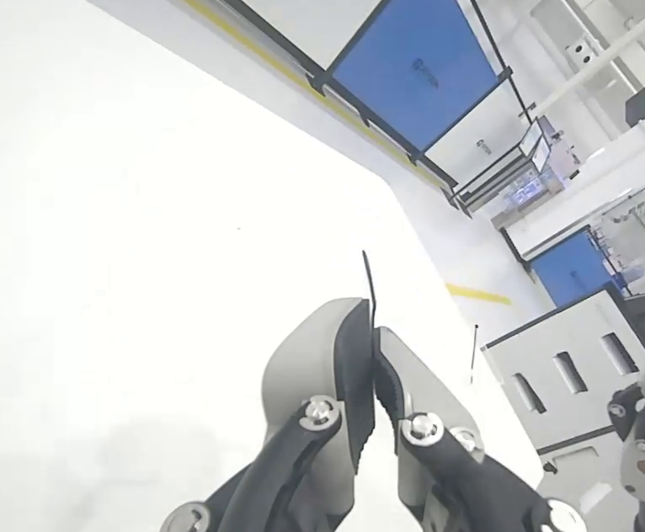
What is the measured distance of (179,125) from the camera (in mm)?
380

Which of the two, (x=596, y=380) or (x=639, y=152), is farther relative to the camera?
(x=639, y=152)

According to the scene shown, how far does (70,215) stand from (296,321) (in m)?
0.17

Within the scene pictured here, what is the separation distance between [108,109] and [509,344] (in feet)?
3.22

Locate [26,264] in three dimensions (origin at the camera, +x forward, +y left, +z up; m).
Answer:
(0.214, 0.147, -0.002)

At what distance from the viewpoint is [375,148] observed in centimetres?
296.2

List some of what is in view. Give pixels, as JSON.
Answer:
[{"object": "thin black zip tie", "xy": [370, 282]}]

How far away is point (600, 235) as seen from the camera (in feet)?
12.18

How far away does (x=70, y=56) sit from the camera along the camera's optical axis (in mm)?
334

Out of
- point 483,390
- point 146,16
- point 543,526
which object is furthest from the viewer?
point 146,16

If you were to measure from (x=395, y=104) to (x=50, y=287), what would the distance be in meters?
3.07

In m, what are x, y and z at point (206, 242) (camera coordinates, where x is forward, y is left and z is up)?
(0.314, 0.088, 0.016)

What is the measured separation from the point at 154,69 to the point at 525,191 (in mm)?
4259

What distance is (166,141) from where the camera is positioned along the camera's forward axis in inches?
13.90

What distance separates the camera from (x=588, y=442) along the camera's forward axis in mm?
769

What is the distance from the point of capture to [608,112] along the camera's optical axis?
155.59 inches

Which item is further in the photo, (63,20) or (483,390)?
(483,390)

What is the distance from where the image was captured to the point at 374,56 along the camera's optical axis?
262.5cm
